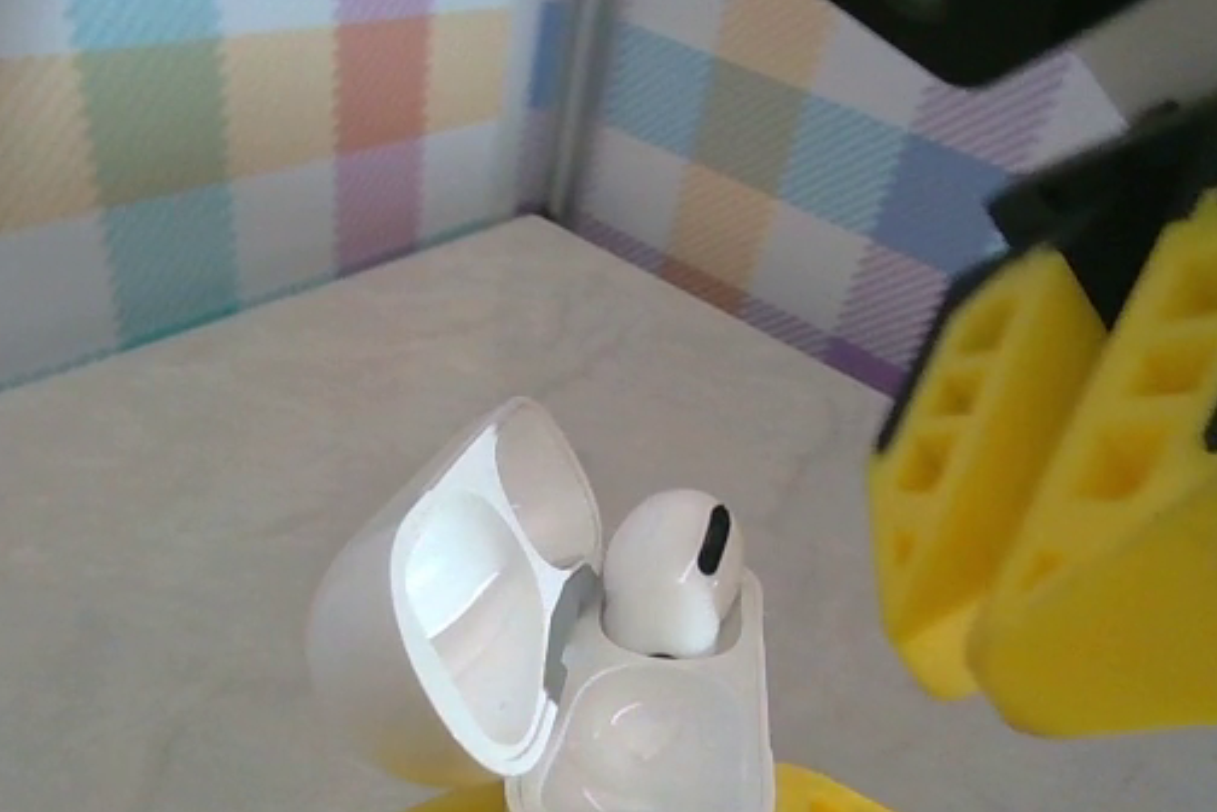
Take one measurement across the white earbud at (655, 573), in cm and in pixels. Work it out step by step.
True size: about 1.5 cm
Opposite edges: (604, 573), (740, 573)
Apparent size = 740 - 604 = 136 px
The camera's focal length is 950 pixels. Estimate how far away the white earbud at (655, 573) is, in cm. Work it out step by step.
Distance = focal length * true size / apparent size = 950 * 1.5 / 136 = 10.5 cm
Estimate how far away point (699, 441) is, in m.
0.619
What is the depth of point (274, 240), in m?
0.659
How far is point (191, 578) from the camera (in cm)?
44.6
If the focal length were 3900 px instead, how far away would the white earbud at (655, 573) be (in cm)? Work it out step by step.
Distance = focal length * true size / apparent size = 3900 * 1.5 / 136 = 43.0 cm
